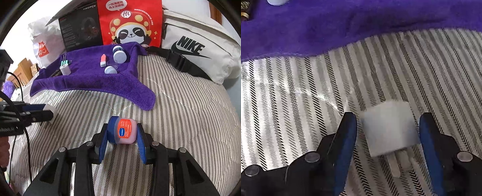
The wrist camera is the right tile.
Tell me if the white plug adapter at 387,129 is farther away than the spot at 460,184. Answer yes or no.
yes

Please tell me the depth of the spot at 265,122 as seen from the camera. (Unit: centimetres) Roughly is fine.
around 13 cm

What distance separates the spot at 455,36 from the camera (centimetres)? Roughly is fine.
around 17 cm

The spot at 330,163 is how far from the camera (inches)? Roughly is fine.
around 3 in

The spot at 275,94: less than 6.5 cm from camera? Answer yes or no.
no

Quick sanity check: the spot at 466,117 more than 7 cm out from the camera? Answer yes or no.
yes

